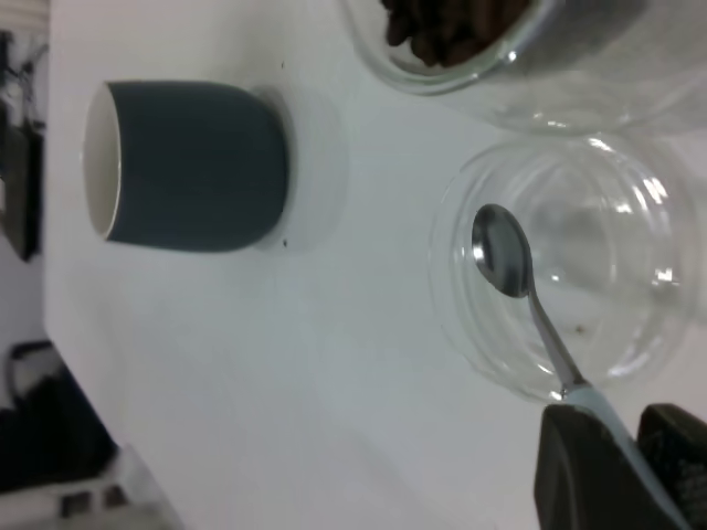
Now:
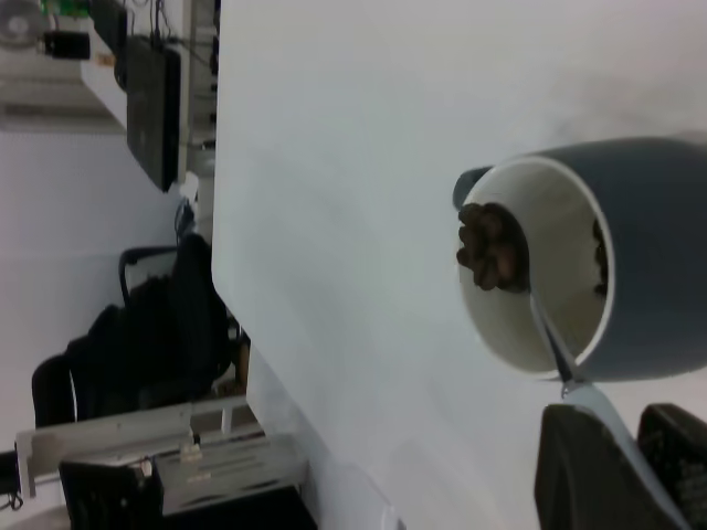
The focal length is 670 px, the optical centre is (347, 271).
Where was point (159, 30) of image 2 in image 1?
[28, 117]
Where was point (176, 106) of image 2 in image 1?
[39, 183]
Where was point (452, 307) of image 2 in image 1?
[170, 275]
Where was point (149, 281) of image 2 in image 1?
[45, 380]
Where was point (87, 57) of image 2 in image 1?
out of view
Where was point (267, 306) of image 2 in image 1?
[78, 330]
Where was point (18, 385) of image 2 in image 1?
out of view
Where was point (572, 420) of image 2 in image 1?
on the gripper
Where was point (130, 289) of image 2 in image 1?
[21, 388]
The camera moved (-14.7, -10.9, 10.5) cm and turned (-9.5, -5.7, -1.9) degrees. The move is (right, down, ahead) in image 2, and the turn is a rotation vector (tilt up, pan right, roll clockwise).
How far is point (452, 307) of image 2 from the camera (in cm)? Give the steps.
Same point in image 1: (170, 275)
Lens distortion: small
Corrected for the turn = (170, 275) rotated by (9.5, 5.7, 1.9) degrees = (240, 159)
Shift in x = 240 - 452 = -212 px
Pixels from centre = 240 - 347 = -107 px
Depth = (focal length × move right - pixels from centre × move ahead) / shift = (670 × (-14.7) - (-107) × 10.5) / (-212) = (-9849 - (-1123.5)) / (-212) = -8725.5 / (-212) = 41.2 cm
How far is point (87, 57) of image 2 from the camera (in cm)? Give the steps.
Same point in image 1: out of view, so can't triangulate
Depth ≈ 195.3 cm
